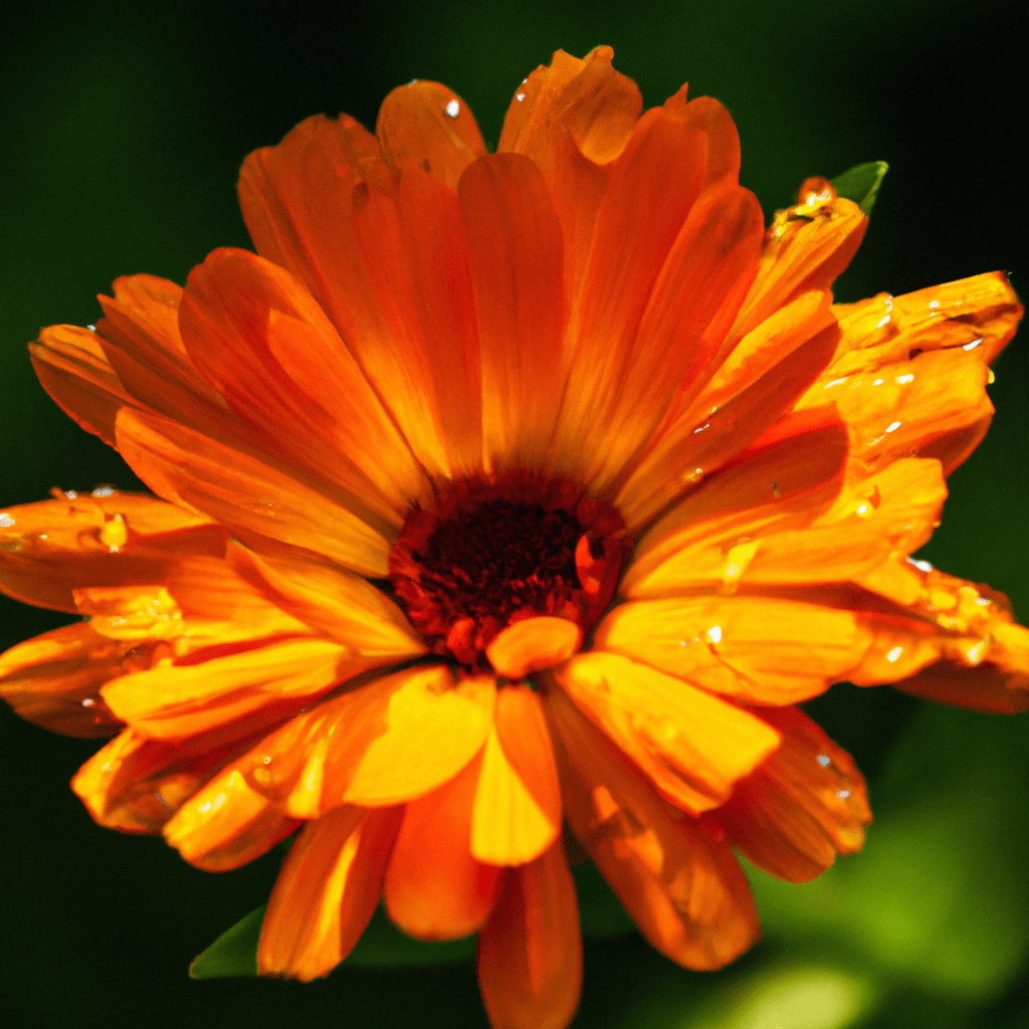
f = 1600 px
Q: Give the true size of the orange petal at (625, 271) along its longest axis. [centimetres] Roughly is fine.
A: 2 cm.
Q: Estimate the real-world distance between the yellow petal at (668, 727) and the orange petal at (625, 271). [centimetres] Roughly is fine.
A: 3 cm.
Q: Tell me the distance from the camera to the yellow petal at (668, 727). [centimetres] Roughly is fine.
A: 9 cm.
